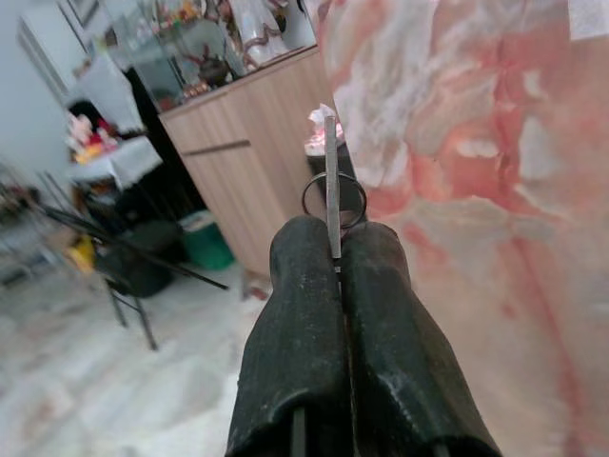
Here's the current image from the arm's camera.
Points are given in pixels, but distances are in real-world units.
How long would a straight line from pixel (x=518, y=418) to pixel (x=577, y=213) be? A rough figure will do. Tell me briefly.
Roughly 198 mm.
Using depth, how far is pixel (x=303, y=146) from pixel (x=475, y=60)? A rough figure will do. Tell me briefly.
Roughly 1142 mm.
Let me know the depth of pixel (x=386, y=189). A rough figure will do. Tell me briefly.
Looks like 294 mm.
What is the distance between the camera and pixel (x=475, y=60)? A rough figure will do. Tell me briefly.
Close to 203 mm.
